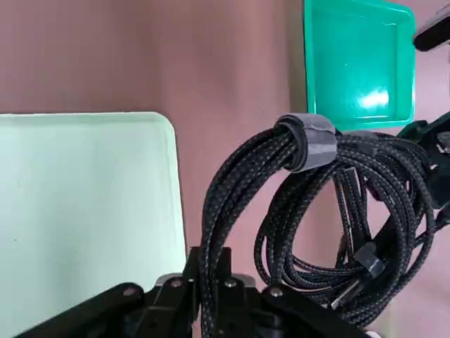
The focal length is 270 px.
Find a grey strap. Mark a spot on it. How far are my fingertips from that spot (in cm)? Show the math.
Where the fingertips would meet: pixel (211, 261), depth ~ 15.6 cm
Grey strap: pixel (313, 139), depth ~ 13.0 cm
Ahead = object depth - fingertip depth = 13.0 - 15.6 = -2.6 cm
Right of the fingertips ~ 5.0 cm
Down from the fingertips ~ -6.7 cm
Distance = sqrt(ahead**2 + right**2 + down**2) = sqrt((-2.6)**2 + 5.0**2 + (-6.7)**2) = 8.8 cm
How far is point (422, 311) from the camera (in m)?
0.75
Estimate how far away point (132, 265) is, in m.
0.40
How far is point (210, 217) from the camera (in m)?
0.13
